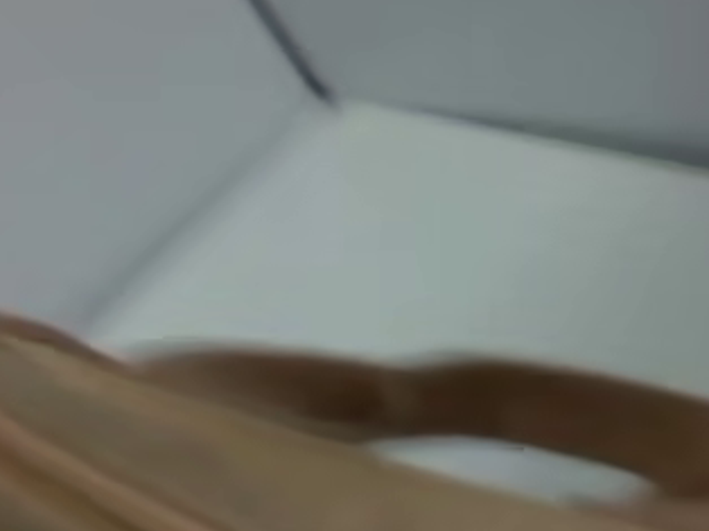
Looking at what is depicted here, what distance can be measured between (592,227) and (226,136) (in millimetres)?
317

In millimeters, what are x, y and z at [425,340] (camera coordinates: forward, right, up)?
(657, 34, -36)

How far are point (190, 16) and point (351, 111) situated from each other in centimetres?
11.8

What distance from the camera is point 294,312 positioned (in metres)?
0.737

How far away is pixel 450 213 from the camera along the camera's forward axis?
727mm

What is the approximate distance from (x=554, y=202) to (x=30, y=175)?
0.332m

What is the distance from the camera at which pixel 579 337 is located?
0.598 meters

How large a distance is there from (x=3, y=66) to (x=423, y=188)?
0.259 metres

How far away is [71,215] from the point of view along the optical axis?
85.2 centimetres

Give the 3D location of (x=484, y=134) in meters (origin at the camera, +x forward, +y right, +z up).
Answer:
(0.771, 0.074, 0.074)

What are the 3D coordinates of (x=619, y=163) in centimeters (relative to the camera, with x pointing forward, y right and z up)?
(67.7, 13.2, 5.1)

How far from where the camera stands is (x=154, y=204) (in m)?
0.878

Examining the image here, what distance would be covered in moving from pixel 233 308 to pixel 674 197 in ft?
0.874

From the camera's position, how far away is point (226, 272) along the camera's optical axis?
81.1cm

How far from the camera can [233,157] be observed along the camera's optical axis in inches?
35.30

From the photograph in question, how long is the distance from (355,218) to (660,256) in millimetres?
219

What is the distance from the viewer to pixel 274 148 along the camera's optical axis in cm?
90.5

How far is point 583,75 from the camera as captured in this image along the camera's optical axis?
66.9 centimetres
